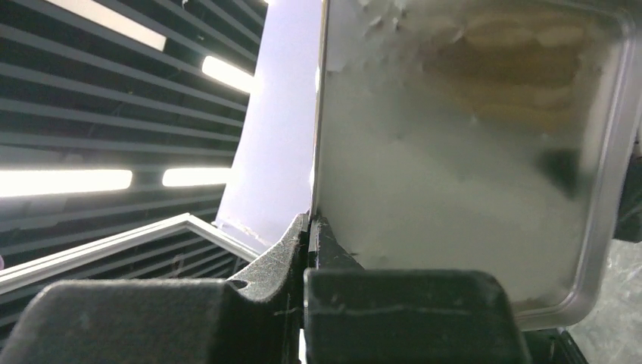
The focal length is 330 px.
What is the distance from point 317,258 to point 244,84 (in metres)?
3.174

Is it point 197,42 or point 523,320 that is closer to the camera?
point 523,320

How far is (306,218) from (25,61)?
84.41 inches

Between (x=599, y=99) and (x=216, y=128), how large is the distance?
10.080ft

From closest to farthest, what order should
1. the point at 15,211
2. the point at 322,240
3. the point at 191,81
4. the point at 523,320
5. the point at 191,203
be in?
1. the point at 322,240
2. the point at 523,320
3. the point at 15,211
4. the point at 191,81
5. the point at 191,203

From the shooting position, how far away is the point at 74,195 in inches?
81.86

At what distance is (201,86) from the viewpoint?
2.605m

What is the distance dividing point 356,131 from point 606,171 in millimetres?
118

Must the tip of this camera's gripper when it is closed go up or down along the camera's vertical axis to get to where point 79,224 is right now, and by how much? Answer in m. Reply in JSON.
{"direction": "down", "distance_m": 0.275}

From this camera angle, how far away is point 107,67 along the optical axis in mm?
1930

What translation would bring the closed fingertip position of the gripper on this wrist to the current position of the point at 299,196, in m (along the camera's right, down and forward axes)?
(-0.079, 0.031, 0.862)

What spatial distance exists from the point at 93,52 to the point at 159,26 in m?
0.443

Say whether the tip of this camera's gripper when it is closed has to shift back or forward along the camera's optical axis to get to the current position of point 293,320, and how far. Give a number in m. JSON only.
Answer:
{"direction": "back", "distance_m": 0.092}

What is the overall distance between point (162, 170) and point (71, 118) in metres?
0.825

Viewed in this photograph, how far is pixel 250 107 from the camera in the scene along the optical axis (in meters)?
1.058

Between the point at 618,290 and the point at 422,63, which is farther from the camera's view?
the point at 618,290

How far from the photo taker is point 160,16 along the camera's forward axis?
2.065m

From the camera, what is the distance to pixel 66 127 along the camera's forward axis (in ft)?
6.132

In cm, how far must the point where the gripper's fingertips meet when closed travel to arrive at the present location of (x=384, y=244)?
3.5

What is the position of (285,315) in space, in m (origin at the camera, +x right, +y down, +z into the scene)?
(-0.007, 0.022, 0.054)

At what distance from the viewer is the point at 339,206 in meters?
0.151

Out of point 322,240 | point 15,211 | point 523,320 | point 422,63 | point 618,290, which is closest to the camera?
point 322,240

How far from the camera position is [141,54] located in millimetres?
2065

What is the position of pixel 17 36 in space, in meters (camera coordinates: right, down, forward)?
(-1.449, -0.672, 1.527)

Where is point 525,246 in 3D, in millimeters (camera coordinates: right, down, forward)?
(94, 31, 155)

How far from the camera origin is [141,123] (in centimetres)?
228.7
